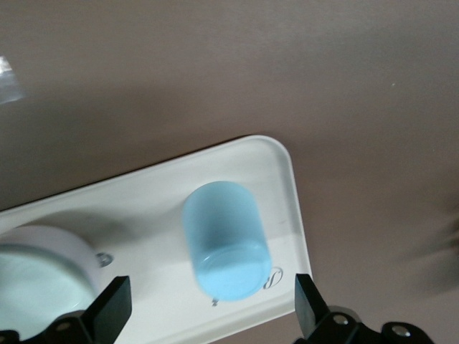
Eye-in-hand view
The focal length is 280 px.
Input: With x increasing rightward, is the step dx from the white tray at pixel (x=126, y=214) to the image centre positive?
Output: Yes
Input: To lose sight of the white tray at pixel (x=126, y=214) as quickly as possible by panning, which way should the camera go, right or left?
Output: Right
